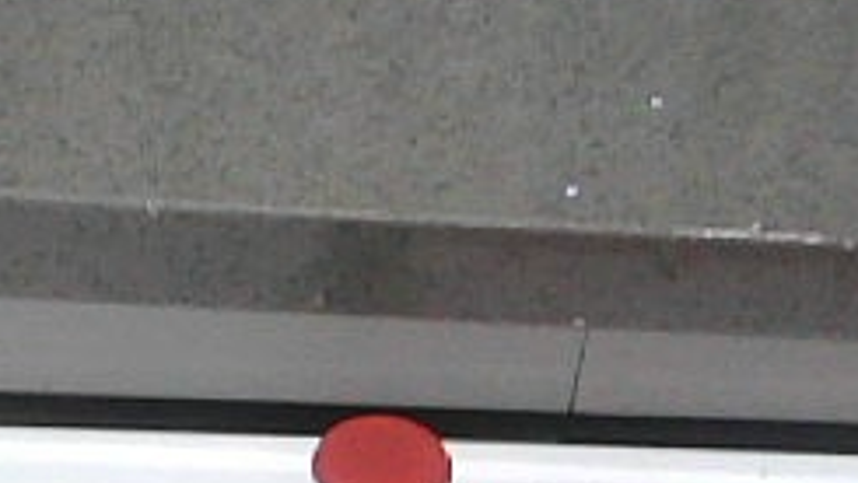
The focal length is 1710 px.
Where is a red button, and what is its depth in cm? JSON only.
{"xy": [379, 463], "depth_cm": 41.6}
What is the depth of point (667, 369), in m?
0.59
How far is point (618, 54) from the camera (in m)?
0.63
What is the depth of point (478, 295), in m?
0.55
